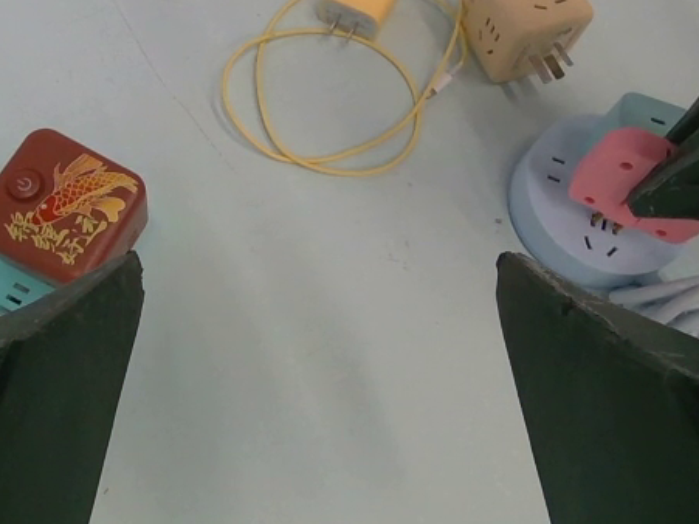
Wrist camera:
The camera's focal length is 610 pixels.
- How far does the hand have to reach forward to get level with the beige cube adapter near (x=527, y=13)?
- About 228 millimetres.
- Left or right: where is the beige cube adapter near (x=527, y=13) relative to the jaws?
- Right.
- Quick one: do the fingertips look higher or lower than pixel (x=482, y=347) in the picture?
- Higher.
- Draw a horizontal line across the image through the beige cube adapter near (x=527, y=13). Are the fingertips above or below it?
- Below.
